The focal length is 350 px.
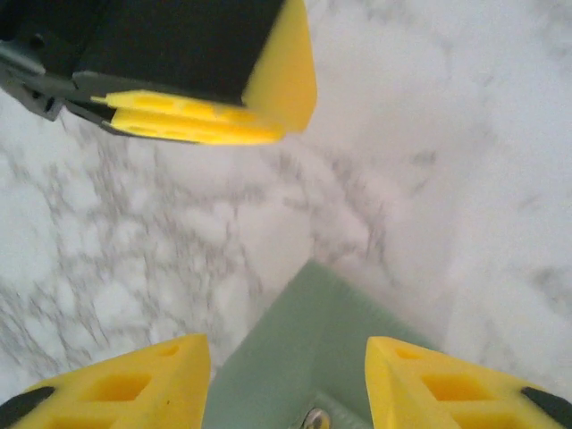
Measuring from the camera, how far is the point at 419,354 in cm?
7.8

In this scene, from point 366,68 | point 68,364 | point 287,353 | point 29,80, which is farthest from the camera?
point 366,68

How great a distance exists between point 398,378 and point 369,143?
0.169m

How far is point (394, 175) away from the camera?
202 mm

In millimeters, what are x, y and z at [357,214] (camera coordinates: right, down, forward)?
(39, -1, 195)

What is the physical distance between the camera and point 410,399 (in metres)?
0.062

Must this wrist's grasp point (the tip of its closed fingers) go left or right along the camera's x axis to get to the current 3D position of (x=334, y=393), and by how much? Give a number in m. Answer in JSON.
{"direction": "right", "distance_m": 0.020}

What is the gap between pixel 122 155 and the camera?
25.6cm

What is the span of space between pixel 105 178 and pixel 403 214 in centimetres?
20.3

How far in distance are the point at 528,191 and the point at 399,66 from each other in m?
0.118

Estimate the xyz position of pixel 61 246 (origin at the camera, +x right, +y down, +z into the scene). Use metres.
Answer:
(-0.147, 0.019, 0.228)

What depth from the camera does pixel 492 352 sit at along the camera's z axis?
0.152 m

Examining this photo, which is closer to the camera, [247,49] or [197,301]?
[247,49]

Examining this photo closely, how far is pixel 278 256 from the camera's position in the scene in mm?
193

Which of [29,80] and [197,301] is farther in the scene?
[197,301]

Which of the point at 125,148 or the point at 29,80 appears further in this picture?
the point at 125,148

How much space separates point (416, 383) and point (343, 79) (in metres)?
0.220

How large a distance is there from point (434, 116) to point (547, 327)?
0.129 metres

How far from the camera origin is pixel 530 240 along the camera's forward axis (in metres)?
0.170

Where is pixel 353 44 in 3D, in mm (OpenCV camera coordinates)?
(50, -129, 260)

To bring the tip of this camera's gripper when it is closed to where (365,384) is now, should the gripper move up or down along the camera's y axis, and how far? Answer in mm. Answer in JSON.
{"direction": "down", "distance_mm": 33}

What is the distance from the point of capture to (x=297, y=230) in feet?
0.651

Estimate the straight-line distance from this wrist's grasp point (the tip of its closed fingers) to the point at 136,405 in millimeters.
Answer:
43

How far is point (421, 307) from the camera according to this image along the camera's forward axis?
0.544 feet

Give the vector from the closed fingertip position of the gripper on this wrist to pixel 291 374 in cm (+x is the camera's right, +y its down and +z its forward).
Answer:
(0.2, 3.4, 6.2)

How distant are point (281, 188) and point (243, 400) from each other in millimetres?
116

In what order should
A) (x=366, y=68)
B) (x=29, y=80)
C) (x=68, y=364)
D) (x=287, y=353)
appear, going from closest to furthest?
(x=29, y=80)
(x=287, y=353)
(x=68, y=364)
(x=366, y=68)
